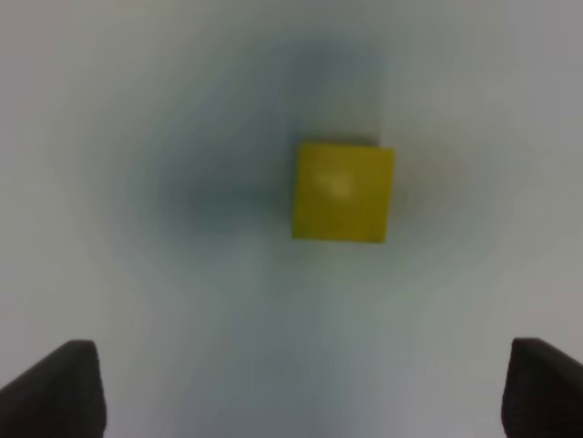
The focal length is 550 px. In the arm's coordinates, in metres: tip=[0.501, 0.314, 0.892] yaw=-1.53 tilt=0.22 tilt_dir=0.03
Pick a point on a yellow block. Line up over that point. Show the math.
Yellow block: at (344, 182)
Where the gripper would land: (301, 229)
Offset right in the picture ≈ 0.016 m
Offset up in the picture ≈ 0.027 m
Picture right, in the arm's axes = (cos(yaw), sin(yaw)) = (cos(-1.53), sin(-1.53)) = (0.041, -0.999)
Picture up, in the arm's axes = (-sin(yaw), cos(yaw)) = (0.999, 0.041)
Move = offset right · picture right + offset up · picture up = 0.016 · (0.041, -0.999) + 0.027 · (0.999, 0.041) = (0.028, -0.015) m
Goal = tip + move = (0.501, 0.314) + (0.028, -0.015) = (0.529, 0.299) m
Length of the move = √(0.028² + (-0.015)²) = 0.032 m
Lined up already (within 0.02 m)? 0.032 ≥ 0.02, so no
